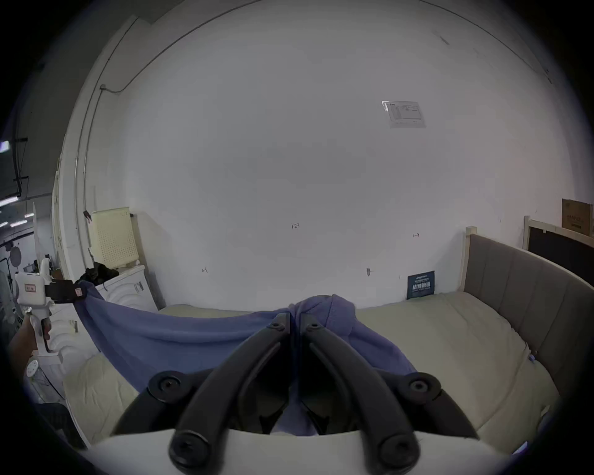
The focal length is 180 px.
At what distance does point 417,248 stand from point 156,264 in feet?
5.991

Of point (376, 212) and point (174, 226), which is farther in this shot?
point (174, 226)

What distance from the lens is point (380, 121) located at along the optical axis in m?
0.684

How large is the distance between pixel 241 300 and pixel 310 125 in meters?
1.059

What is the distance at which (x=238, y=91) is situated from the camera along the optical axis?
0.761 m

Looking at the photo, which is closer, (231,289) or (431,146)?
(431,146)

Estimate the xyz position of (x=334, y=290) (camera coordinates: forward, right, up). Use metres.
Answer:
(0.891, 0.197, -0.281)

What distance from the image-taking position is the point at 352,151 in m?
0.746

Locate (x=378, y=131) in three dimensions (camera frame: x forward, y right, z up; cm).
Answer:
(70.0, 39.8, 52.0)

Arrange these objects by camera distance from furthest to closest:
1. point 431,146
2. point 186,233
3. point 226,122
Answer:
point 186,233
point 226,122
point 431,146

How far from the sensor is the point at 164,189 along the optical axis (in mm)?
975

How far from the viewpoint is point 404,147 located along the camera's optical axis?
2.266 feet

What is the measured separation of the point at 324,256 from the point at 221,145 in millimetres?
836

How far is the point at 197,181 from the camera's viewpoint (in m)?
0.913

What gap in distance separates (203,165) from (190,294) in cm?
90.3

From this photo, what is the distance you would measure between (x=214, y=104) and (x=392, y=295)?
1.538 metres

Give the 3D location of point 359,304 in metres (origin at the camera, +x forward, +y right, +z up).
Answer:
(0.878, 0.341, -0.362)

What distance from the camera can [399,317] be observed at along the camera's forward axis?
68.1cm

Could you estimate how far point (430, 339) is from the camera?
0.472 meters

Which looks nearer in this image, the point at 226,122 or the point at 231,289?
the point at 226,122

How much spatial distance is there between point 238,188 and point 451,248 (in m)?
1.224

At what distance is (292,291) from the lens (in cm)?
93.1

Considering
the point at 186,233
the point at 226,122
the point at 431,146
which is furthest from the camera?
the point at 186,233
